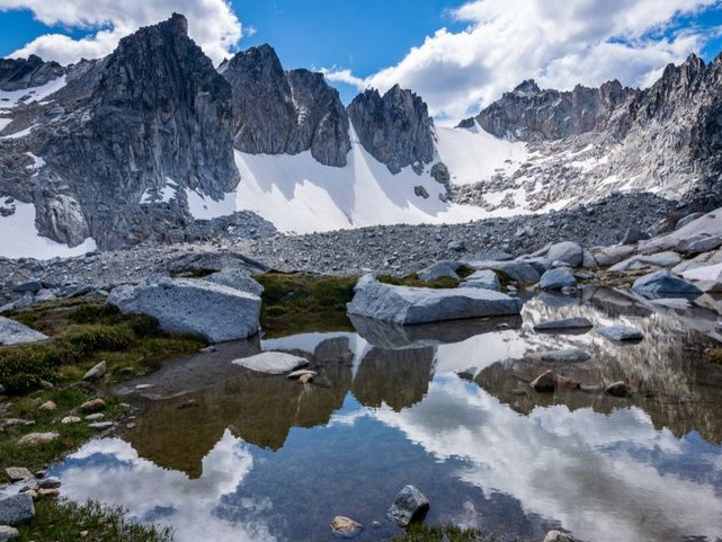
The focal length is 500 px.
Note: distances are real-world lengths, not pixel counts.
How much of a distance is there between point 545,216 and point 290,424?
197 feet

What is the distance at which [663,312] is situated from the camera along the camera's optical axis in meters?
25.2

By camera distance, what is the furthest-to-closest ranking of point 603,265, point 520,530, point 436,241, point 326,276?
1. point 436,241
2. point 603,265
3. point 326,276
4. point 520,530

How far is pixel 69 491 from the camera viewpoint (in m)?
8.40

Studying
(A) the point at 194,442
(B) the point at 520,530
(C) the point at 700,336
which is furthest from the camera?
(C) the point at 700,336

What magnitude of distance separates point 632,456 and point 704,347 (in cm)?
1092

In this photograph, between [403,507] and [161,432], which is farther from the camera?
[161,432]

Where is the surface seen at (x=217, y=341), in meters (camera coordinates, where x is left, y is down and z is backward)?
(5.73, 2.87, -20.78)

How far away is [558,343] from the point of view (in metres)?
18.5

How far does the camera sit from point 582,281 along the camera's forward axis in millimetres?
41203

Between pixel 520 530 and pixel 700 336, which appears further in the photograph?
pixel 700 336

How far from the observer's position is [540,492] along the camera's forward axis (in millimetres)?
7533

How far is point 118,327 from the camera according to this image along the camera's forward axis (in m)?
19.4

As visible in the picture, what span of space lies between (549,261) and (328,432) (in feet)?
129

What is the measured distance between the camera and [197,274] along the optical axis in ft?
103

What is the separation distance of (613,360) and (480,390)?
544 centimetres

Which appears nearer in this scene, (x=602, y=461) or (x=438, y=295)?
(x=602, y=461)

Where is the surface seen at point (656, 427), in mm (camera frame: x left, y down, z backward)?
(-6026, 3198, -9877)

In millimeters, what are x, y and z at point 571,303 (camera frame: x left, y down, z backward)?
(-12932, 2009, -30031)

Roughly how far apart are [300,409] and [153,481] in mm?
4051

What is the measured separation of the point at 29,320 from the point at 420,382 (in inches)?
618

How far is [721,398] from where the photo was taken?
11.6 m

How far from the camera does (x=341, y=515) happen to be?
732cm
